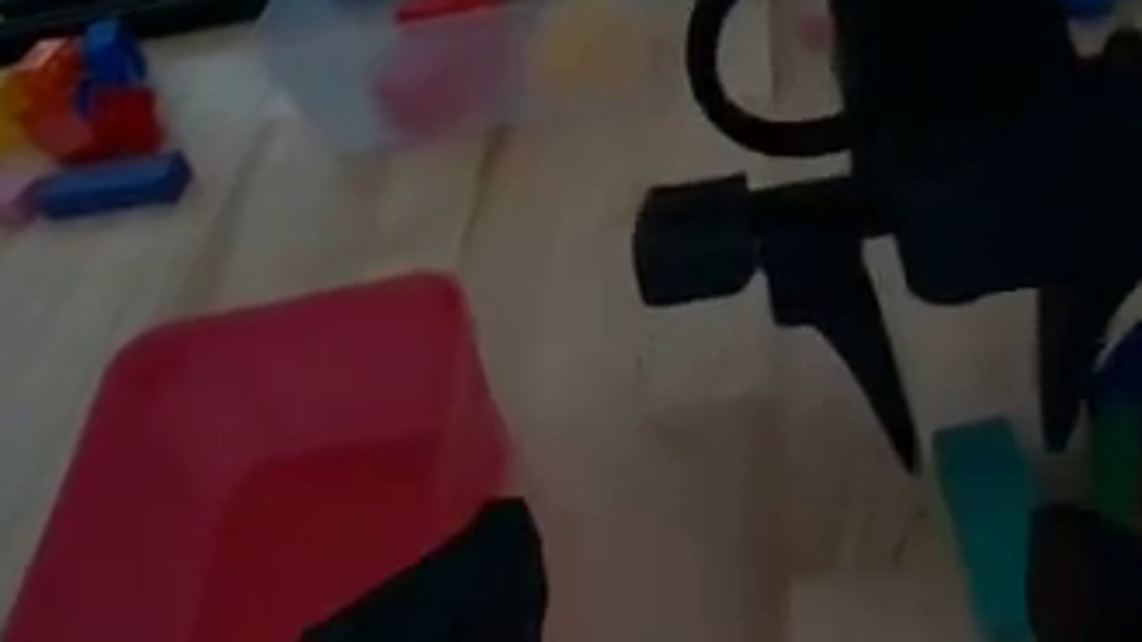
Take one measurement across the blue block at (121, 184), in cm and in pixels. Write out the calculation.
Physical size ≈ 8.6 cm
Opposite edges: (31, 198), (189, 175)
Size in the image = √((189 − 31)² + (198 − 175)²) = 160 px
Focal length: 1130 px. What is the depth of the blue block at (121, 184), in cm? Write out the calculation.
Distance from the camera = focal length × physical size ÷ size in the image = 1130 × 8.6 ÷ 160 = 60.7 cm
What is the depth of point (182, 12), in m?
0.698
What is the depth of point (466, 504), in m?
0.349
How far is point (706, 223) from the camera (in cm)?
30.6
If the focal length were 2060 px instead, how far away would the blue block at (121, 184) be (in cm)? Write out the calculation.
Distance from the camera = focal length × physical size ÷ size in the image = 2060 × 8.6 ÷ 160 = 110.7 cm
